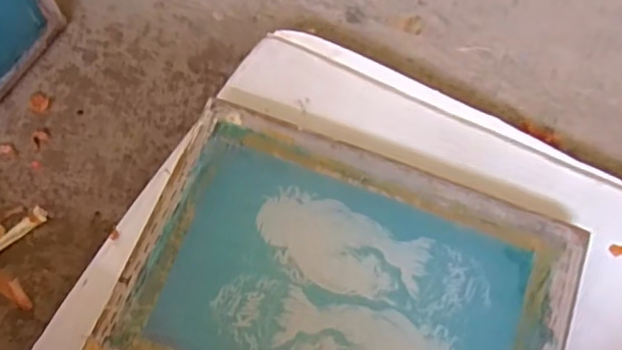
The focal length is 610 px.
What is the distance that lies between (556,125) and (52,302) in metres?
0.703

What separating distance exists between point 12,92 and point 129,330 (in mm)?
421

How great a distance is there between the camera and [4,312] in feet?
2.227

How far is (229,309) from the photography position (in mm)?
633

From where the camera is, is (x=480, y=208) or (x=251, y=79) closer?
(x=480, y=208)

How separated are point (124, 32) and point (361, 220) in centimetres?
46.8

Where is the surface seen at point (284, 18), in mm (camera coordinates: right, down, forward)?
(-47, -229, 945)

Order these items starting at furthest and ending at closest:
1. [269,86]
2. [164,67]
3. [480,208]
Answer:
[164,67] → [269,86] → [480,208]

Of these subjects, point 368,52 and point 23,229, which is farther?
point 368,52

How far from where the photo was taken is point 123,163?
0.805 meters

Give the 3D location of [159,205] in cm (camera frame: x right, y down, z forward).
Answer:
(-17.3, 3.4, 67.6)

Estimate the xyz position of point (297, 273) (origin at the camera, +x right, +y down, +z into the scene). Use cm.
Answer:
(-1.7, 10.6, 66.2)

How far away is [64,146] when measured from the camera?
31.48 inches

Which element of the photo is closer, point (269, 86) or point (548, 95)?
point (269, 86)

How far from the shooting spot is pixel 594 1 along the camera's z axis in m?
1.016

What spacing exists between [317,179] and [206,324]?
0.690ft

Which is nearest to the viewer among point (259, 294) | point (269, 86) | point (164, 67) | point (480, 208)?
point (259, 294)

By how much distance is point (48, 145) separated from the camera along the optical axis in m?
0.796

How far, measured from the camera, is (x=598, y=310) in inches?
29.07

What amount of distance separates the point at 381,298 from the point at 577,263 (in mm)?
213

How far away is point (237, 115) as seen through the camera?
2.434ft

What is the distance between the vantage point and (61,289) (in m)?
0.707

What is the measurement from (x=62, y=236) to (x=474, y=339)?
49.9 cm
